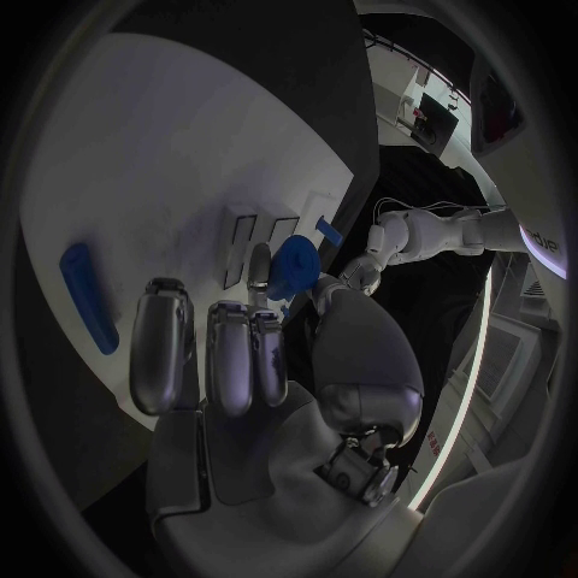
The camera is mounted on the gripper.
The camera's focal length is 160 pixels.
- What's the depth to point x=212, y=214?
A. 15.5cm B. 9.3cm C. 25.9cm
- B
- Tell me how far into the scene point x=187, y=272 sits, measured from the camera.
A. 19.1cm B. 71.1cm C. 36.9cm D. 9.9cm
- D
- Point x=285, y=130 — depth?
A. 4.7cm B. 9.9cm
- B
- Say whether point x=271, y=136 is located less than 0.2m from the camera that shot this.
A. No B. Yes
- B
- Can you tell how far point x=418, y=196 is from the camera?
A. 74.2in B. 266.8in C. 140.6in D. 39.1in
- D
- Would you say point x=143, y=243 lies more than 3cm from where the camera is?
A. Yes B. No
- A
